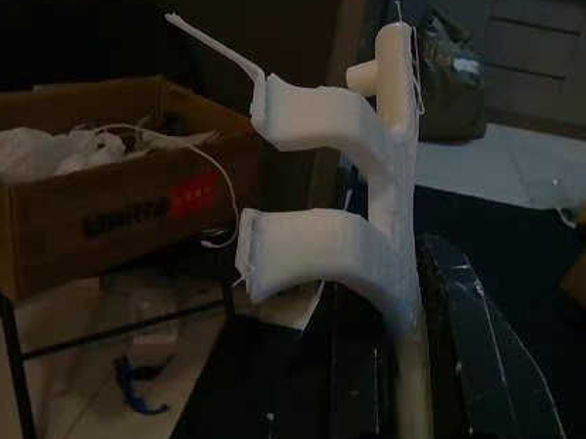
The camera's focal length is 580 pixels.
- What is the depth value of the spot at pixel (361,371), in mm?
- around 70 mm
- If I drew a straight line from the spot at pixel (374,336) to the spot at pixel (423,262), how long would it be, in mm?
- around 18 mm
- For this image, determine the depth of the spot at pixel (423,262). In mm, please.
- around 87 mm
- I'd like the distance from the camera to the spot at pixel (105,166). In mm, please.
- around 781 mm
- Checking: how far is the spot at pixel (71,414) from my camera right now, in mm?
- around 1048 mm
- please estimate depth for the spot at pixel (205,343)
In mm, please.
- around 1219 mm
